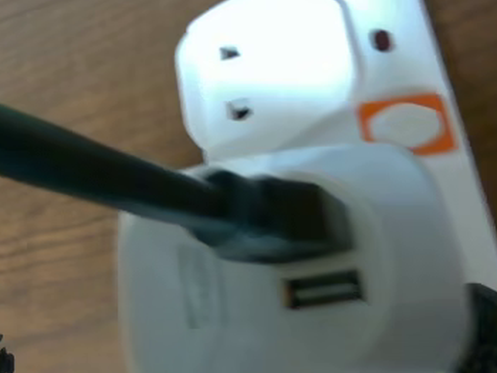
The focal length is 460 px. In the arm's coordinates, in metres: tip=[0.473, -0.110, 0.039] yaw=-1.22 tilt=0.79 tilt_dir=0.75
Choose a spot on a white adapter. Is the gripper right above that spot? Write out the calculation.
White adapter: at (250, 296)
Spot straight below the gripper: (203, 342)
Error right in the picture ≈ 0.013 m
Error up in the picture ≈ 0.009 m
Picture right, in the arm's axes = (cos(yaw), sin(yaw)) = (cos(-1.22), sin(-1.22)) = (0.344, -0.939)
Picture up, in the arm's axes = (-sin(yaw), cos(yaw)) = (0.939, 0.344)
Move = error right · picture right + error up · picture up = 0.013 · (0.344, -0.939) + 0.009 · (0.939, 0.344) = (0.013, -0.009) m
Goal = tip + move = (0.473, -0.110) + (0.013, -0.009) = (0.486, -0.119) m
Distance to move = √(0.013² + (-0.009)²) = 0.016 m
Lined up (within 0.02 m)? 0.016 < 0.02, so yes
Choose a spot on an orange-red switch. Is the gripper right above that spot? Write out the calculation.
Orange-red switch: at (406, 121)
Spot straight below the gripper: (203, 342)
Error right in the picture ≈ 0.044 m
Error up in the picture ≈ 0.051 m
Picture right, in the arm's axes = (cos(yaw), sin(yaw)) = (cos(-1.22), sin(-1.22)) = (0.344, -0.939)
Picture up, in the arm's axes = (-sin(yaw), cos(yaw)) = (0.939, 0.344)
Move = error right · picture right + error up · picture up = 0.044 · (0.344, -0.939) + 0.051 · (0.939, 0.344) = (0.063, -0.024) m
Goal = tip + move = (0.473, -0.110) + (0.063, -0.024) = (0.536, -0.134) m
Distance to move = √(0.063² + (-0.024)²) = 0.067 m
Lined up (within 0.02 m)? 0.067 ≥ 0.02, so no
